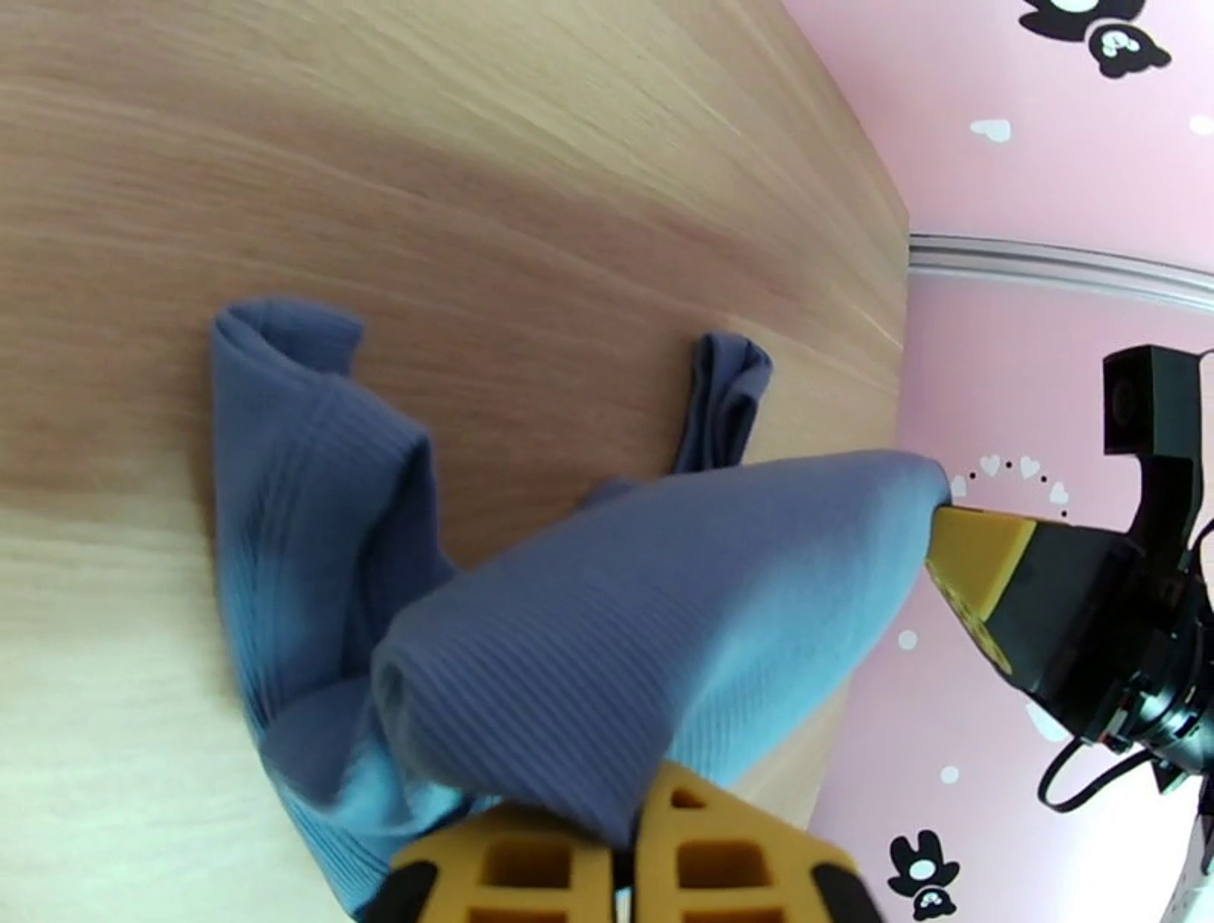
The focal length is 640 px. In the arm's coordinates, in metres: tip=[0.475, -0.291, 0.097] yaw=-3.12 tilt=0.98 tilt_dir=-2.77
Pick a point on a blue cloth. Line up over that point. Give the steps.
Blue cloth: at (680, 620)
Spot straight below the gripper: (340, 640)
Error right in the image: about 0.007 m
Error up in the image: about 0.028 m
Image right, in the arm's axes = (cos(yaw), sin(yaw)) = (cos(-3.12), sin(-3.12)) = (-1.000, -0.022)
Image up, in the arm's axes = (-sin(yaw), cos(yaw)) = (0.022, -1.000)
Move = error right * image right + error up * image up = 0.007 * (-1.000, -0.022) + 0.028 * (0.022, -1.000) = (-0.006, -0.028) m
Target = tip + move = (0.475, -0.291) + (-0.006, -0.028) = (0.469, -0.319) m
Distance to move = sqrt((-0.006)^2 + (-0.028)^2) = 0.029 m
Lined up to begin with (within 0.02 m)? 0.029 >= 0.02, so no
